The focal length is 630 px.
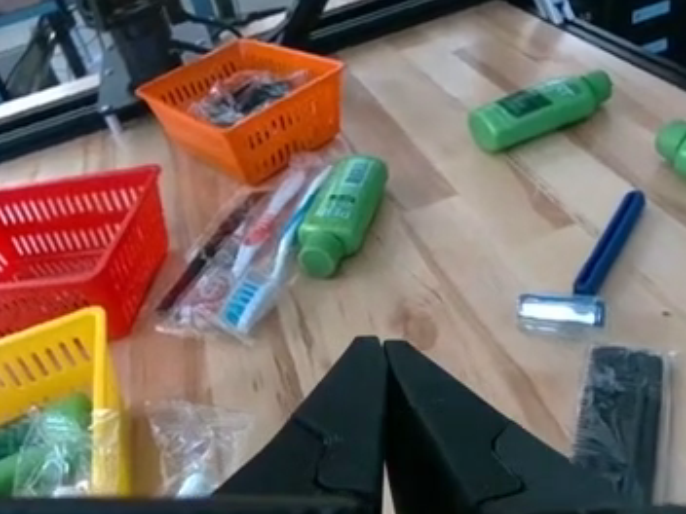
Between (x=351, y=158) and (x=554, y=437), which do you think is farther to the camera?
(x=351, y=158)

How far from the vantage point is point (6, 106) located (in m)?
0.701

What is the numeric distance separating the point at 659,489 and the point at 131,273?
0.294 m

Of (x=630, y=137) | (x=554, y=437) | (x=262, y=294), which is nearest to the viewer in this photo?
(x=554, y=437)

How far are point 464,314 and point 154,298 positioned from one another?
0.636ft

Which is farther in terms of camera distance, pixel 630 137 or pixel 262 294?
pixel 630 137

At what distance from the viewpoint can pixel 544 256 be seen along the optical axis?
34.9cm

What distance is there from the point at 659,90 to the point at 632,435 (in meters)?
0.298

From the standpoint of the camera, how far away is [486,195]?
1.321ft

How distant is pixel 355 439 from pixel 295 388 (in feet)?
0.813

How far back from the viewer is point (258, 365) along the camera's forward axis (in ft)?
1.083

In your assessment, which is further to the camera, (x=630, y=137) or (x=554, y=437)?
(x=630, y=137)

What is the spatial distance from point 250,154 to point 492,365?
9.48 inches

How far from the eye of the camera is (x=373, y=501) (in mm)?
59

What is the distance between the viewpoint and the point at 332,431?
0.232 feet

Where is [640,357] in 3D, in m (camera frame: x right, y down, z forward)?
(0.131, 0.044, 0.280)

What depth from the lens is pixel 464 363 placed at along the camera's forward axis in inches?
11.89

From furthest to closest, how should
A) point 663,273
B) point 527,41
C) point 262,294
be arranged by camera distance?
point 527,41
point 262,294
point 663,273

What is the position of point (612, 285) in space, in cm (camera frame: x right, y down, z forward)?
(13.6, 1.4, 32.1)

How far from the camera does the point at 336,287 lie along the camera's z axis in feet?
1.198

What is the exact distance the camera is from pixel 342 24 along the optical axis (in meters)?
0.661

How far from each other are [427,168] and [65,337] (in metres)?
0.260

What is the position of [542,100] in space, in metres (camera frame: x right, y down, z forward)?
(0.135, -0.106, 0.435)
